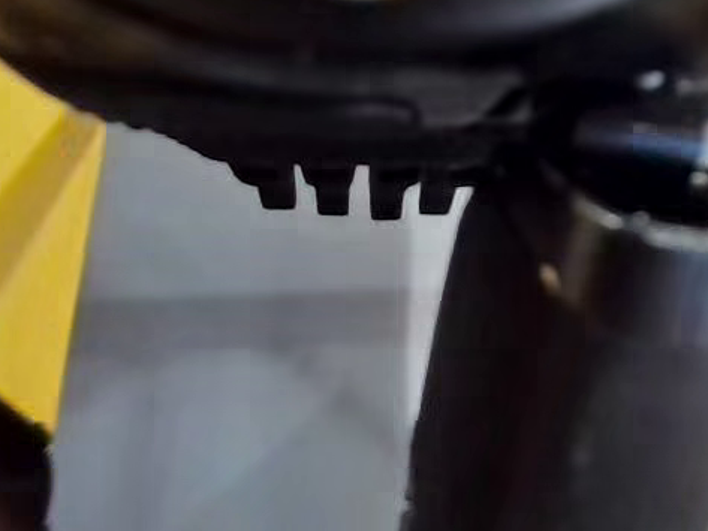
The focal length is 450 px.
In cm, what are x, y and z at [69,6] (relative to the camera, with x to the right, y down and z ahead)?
(-2.6, -2.4, 4.1)

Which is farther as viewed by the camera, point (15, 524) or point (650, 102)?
point (15, 524)

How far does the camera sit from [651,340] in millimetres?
42

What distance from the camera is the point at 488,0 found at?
0.038 m

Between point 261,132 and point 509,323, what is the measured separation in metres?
0.035

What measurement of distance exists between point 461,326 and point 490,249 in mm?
10

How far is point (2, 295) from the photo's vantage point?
0.370 ft

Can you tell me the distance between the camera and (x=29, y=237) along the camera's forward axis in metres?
0.116

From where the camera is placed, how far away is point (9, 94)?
106 mm

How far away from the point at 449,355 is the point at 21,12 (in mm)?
58

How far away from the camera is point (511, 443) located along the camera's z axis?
5.0 cm

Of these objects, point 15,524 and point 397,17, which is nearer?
point 397,17

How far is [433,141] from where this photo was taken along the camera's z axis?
1.93 inches

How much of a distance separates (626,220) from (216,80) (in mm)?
41

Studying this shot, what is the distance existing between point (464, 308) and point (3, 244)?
11.5cm

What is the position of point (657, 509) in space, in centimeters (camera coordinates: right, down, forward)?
(3.3, 2.6, 4.8)

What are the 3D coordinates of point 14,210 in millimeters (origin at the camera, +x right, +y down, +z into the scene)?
(-84, -14, 112)

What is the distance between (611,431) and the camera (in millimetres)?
45

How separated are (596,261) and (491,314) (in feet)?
0.044

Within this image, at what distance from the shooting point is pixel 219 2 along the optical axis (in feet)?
0.132
